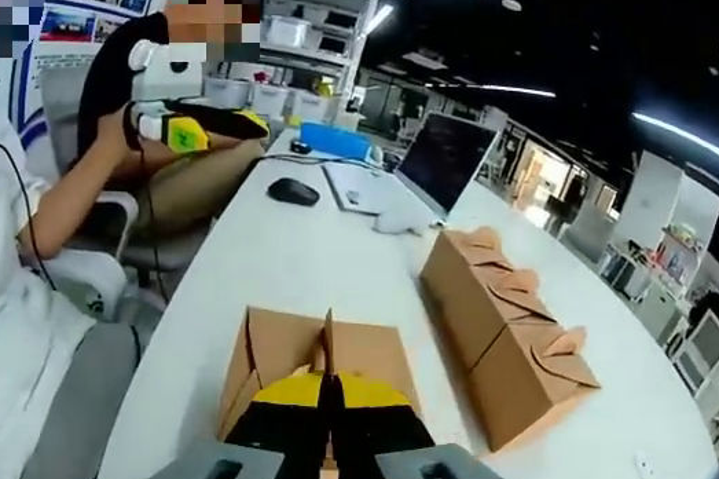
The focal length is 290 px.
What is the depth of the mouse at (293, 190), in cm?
55.7
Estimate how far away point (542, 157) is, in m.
4.14
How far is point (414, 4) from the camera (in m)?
2.95
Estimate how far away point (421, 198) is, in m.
0.73
